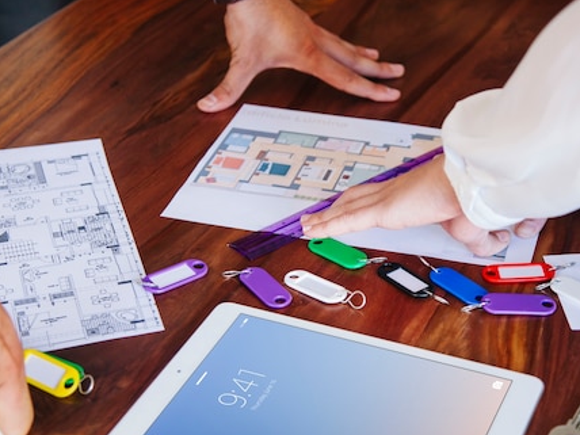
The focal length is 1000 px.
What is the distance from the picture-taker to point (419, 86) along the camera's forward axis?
1.37 metres

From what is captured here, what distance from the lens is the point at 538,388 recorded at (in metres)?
0.87

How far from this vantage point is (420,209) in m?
1.02

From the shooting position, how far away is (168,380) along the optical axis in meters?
0.89

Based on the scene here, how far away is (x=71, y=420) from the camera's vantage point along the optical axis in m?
0.87

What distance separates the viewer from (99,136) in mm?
1269

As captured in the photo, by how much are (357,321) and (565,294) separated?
212 millimetres

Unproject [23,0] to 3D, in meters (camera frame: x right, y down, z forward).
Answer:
(-0.92, -0.75, 3.44)

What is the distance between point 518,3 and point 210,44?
50cm

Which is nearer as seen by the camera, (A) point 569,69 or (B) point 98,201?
(A) point 569,69

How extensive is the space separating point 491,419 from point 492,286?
7.7 inches

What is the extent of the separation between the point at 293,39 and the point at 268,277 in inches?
18.9

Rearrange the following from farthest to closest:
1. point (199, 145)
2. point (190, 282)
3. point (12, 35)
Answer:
point (12, 35)
point (199, 145)
point (190, 282)

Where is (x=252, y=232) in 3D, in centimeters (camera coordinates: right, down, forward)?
(-4, 2, 109)

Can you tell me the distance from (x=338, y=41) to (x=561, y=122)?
2.09 ft

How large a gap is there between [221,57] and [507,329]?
2.20ft

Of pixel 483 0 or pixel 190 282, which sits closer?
pixel 190 282

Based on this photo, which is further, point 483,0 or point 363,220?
point 483,0

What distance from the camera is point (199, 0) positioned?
158cm

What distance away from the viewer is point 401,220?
3.39ft

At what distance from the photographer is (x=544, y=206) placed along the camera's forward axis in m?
0.89

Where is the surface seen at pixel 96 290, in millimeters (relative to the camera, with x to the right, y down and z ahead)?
(-195, 74, 1015)

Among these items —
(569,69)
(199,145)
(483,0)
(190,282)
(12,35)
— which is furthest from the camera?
(12,35)
